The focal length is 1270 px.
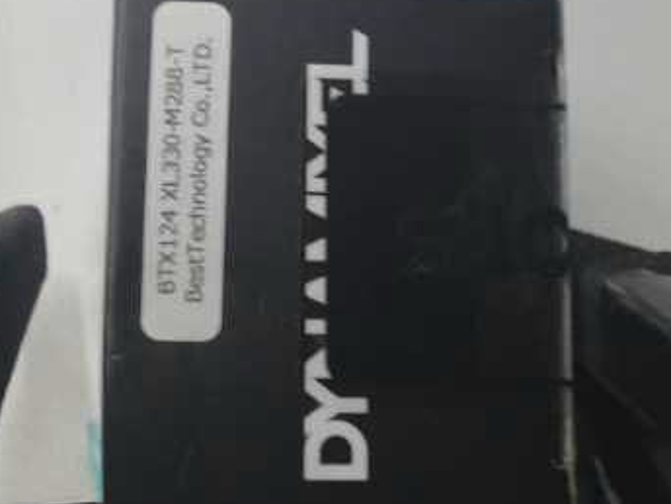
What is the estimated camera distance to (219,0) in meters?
0.143

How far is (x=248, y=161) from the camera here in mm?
131

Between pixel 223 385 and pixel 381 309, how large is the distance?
0.018m

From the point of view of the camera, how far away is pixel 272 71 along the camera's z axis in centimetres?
12.9

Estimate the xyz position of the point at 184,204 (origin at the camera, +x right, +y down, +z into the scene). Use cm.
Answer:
(-1.8, -0.6, 14.8)

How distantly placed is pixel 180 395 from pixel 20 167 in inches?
2.93

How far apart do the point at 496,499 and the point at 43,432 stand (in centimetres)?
7.6

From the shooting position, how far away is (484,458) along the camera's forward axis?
12.8cm

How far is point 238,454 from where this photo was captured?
4.89 inches

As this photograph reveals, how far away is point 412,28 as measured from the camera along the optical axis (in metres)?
0.133

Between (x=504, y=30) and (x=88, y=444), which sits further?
(x=88, y=444)

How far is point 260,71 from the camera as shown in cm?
12.9

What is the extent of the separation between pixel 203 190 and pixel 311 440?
3.6 cm

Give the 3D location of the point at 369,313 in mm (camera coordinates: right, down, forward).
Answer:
(3, 6, 128)

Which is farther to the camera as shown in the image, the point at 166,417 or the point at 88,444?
the point at 88,444

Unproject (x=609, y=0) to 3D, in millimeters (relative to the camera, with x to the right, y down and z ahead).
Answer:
(44, -40, 205)

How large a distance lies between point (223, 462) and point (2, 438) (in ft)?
0.224

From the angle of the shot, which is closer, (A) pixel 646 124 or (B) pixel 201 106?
(B) pixel 201 106

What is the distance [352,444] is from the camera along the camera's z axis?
0.126m

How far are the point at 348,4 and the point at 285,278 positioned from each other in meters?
0.030

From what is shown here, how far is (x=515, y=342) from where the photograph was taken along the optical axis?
141 millimetres
